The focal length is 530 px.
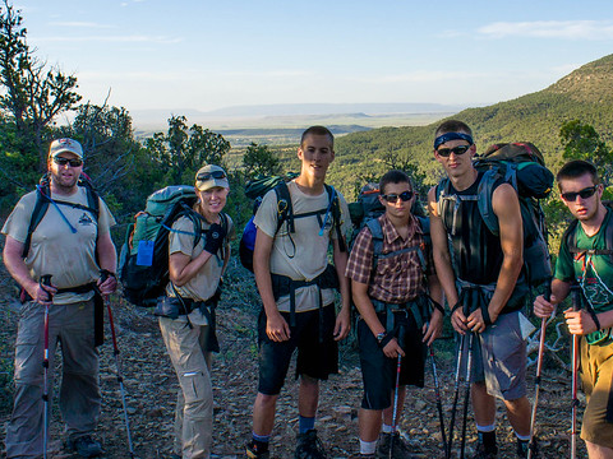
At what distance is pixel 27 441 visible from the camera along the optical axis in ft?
12.2

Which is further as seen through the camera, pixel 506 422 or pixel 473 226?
pixel 506 422

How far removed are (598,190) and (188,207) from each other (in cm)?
261

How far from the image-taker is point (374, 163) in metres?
49.4

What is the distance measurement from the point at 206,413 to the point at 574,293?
244cm

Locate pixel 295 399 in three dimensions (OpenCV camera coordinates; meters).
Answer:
(-0.11, 1.74, 5.41)

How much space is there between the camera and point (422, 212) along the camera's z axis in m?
4.00

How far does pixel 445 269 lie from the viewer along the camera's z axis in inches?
140

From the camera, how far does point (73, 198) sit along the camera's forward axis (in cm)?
403

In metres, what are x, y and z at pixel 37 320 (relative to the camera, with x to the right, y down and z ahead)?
(-1.89, 0.64, 3.84)

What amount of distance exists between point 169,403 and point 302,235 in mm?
2826

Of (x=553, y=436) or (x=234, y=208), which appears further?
(x=234, y=208)

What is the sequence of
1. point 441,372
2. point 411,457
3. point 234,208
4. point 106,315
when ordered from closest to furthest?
point 411,457
point 441,372
point 106,315
point 234,208

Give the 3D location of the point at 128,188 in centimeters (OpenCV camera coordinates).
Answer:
(-463, -108, 1407)

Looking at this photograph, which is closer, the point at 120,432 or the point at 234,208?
the point at 120,432

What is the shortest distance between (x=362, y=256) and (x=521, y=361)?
124 cm

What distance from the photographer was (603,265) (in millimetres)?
2874

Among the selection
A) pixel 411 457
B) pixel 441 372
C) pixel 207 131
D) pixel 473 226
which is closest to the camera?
pixel 473 226

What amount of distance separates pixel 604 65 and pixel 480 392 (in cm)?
8086

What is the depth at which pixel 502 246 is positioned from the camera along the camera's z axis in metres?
3.27

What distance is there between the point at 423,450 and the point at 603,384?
6.01 ft

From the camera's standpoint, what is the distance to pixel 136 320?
341 inches

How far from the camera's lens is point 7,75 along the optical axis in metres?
9.03
